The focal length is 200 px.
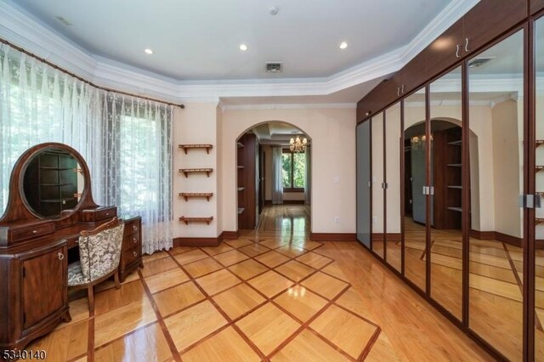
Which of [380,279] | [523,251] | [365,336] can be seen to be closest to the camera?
[523,251]

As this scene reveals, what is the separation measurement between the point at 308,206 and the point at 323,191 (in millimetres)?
4515

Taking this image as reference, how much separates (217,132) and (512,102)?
355 cm

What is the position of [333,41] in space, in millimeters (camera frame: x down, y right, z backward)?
(-1712, 754, -2424)

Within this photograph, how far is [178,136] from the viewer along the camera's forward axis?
3.61m

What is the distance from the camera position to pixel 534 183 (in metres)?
1.21

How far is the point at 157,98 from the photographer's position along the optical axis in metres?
3.36

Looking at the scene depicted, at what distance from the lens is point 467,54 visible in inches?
64.0

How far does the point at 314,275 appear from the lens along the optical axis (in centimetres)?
259

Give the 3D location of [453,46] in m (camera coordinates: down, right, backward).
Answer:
(-1.19, 1.60, -1.75)

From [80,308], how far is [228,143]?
307cm

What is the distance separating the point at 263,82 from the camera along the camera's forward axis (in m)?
3.42

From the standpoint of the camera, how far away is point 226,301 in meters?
2.07

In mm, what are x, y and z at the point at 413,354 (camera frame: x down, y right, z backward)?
(1271, 1035, -1448)

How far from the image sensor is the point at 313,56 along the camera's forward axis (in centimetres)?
274

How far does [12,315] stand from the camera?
1.42 meters

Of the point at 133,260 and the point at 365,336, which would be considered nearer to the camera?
the point at 365,336

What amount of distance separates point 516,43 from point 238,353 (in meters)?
2.85

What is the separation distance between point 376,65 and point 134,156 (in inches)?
150

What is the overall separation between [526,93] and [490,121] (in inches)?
12.2

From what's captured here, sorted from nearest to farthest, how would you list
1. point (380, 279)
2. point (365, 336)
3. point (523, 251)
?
point (523, 251) < point (365, 336) < point (380, 279)

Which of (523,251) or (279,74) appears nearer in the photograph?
(523,251)
